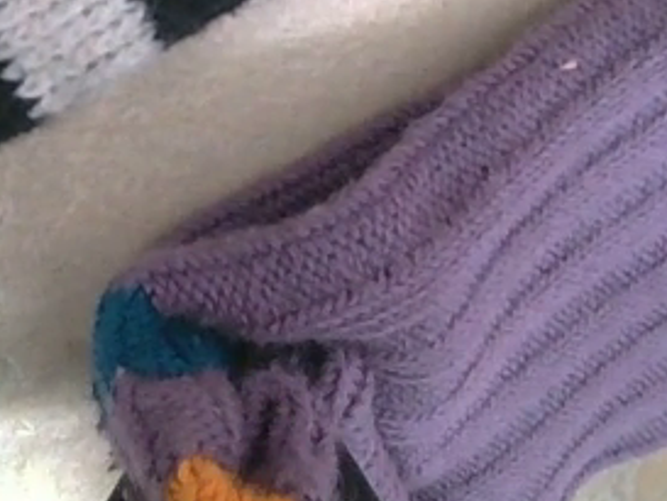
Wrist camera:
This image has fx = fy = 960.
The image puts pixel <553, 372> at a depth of 13 centimetres.
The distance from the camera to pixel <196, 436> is 8 centimetres.
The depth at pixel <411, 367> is 10 centimetres.
